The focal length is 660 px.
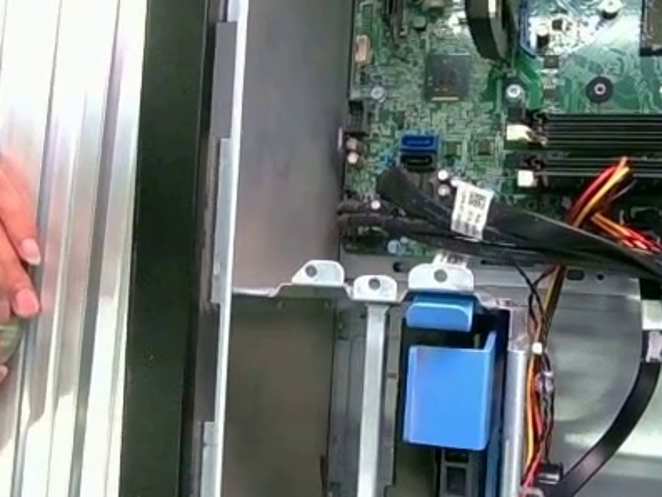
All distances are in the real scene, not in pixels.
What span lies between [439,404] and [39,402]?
31.3 cm

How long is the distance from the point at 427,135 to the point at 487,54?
4.7cm

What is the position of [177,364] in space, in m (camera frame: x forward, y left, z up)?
(0.177, 0.040, -0.031)

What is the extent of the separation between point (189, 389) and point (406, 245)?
6.36 inches

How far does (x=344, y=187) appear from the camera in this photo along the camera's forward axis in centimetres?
33.1

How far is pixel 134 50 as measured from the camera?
40.3 centimetres

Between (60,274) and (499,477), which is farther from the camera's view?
(60,274)

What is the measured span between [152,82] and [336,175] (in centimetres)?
14.7

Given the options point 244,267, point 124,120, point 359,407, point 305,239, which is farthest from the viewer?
point 124,120

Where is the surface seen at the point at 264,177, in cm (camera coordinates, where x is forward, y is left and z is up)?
(25.3, 2.4, 2.6)

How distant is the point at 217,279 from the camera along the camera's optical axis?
183mm

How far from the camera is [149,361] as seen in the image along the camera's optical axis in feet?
0.589

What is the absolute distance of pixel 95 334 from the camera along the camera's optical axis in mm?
396

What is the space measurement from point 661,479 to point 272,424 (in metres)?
0.182

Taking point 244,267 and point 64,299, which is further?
point 64,299

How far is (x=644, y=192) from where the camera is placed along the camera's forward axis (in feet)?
0.920

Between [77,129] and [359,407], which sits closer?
[359,407]

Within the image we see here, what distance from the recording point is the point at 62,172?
16.24 inches

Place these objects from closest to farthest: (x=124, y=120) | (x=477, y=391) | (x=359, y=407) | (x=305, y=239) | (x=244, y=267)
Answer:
(x=477, y=391)
(x=244, y=267)
(x=305, y=239)
(x=359, y=407)
(x=124, y=120)

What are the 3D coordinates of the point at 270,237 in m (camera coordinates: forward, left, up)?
(0.257, 0.022, 0.004)

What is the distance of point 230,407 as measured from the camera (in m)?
0.229

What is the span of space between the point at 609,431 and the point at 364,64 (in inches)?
8.07

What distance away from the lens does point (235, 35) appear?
0.187 metres
